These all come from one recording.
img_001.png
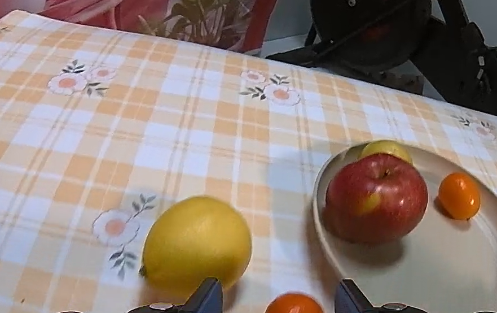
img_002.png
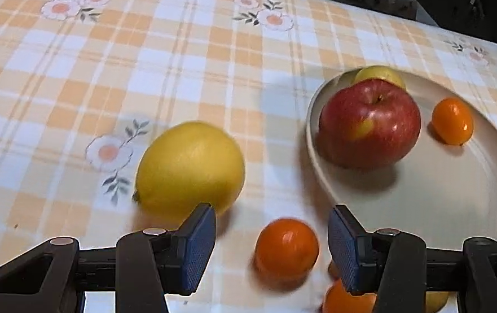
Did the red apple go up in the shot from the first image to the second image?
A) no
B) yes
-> B)
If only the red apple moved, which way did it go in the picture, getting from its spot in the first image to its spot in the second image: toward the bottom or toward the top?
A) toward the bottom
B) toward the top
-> B)
